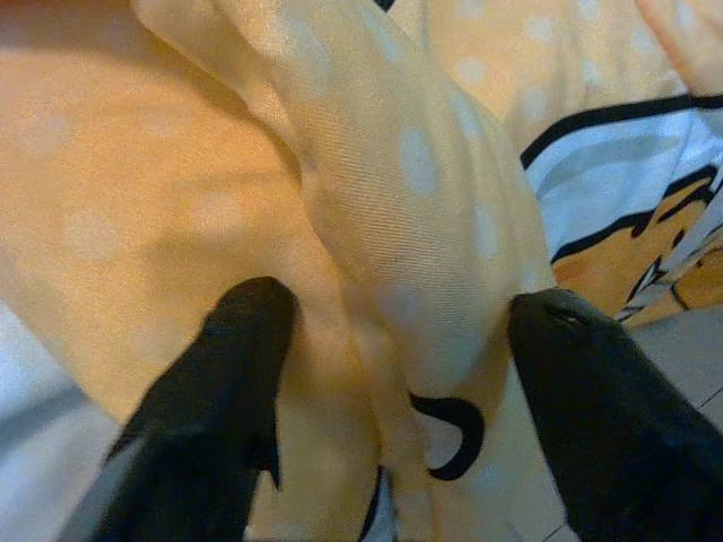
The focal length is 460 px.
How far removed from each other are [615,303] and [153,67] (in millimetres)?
247

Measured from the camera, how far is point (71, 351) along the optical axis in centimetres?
10.3

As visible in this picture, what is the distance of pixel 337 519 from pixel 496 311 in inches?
2.88

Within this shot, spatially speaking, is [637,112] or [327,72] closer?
[327,72]

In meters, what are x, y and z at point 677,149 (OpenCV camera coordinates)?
(0.133, -0.052, 0.196)

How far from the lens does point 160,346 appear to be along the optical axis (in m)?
0.102

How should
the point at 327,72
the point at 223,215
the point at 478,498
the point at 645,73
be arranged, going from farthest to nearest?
the point at 645,73 → the point at 478,498 → the point at 223,215 → the point at 327,72

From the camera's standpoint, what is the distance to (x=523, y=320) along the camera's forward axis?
0.095 m

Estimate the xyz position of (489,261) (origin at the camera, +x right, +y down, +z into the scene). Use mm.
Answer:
(27, -2, 100)

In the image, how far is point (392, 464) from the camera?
12.8 centimetres

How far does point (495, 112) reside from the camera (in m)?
0.158

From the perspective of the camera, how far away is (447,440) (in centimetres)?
11.3

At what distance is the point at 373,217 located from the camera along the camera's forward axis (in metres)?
0.078

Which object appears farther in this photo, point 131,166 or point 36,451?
point 36,451

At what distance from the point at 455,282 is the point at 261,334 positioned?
1.50 inches

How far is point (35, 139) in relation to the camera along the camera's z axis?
102mm

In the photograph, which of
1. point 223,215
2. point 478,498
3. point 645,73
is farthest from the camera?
point 645,73

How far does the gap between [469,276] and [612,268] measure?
161 millimetres

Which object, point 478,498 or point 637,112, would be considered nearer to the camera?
point 478,498

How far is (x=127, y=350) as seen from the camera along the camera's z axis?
0.102 meters

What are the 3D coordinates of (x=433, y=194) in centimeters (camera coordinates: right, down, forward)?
(1.2, -1.4, 8.3)

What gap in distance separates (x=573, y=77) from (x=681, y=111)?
0.058 metres

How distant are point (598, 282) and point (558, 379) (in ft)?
0.539
